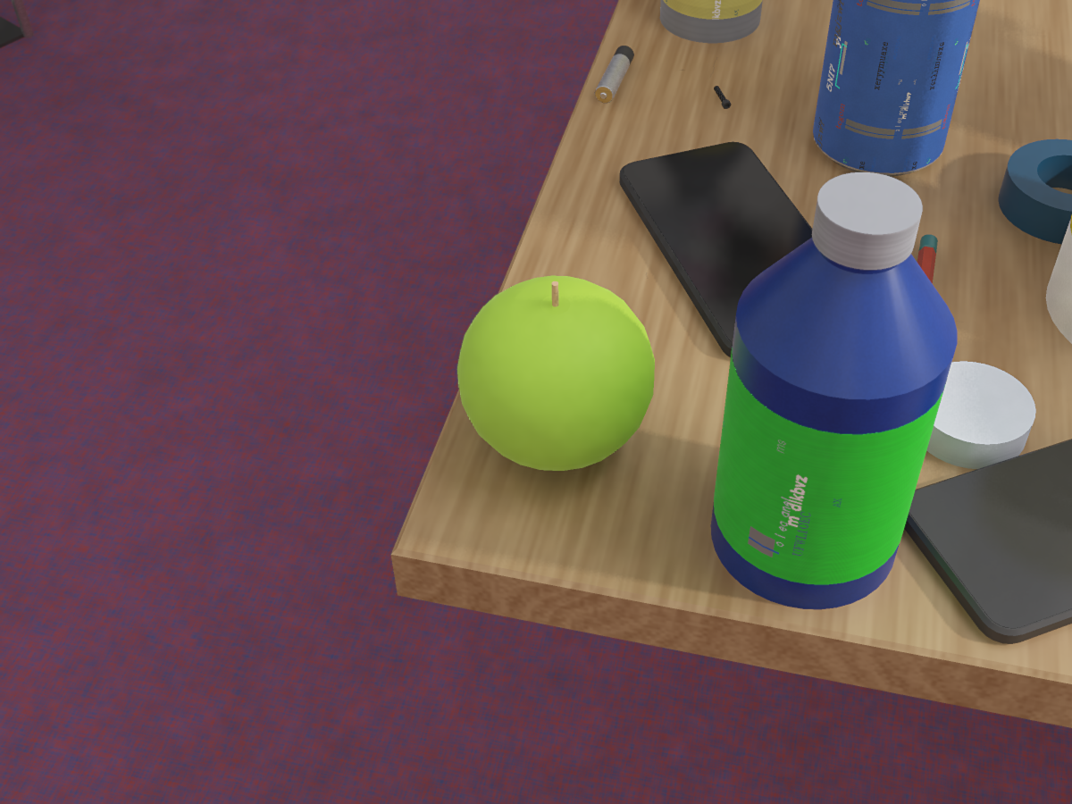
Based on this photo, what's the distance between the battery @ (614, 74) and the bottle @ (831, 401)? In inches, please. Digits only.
14.1

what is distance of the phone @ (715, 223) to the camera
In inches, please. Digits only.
23.9

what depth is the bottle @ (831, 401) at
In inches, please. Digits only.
15.3

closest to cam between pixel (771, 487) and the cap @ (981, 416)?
pixel (771, 487)

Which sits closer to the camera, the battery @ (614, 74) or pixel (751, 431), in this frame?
pixel (751, 431)

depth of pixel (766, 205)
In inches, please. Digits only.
24.2

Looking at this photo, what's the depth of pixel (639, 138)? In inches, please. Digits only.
26.4

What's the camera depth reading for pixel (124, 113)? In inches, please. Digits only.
76.0

